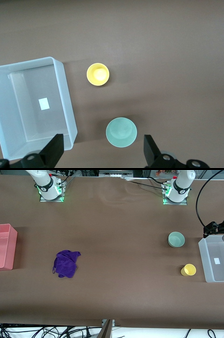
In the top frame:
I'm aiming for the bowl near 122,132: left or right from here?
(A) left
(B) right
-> B
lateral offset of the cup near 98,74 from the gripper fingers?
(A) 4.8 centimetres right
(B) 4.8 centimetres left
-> B
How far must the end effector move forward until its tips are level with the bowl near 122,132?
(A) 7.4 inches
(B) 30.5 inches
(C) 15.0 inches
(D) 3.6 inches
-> C
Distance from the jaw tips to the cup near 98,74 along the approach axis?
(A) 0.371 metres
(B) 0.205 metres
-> A
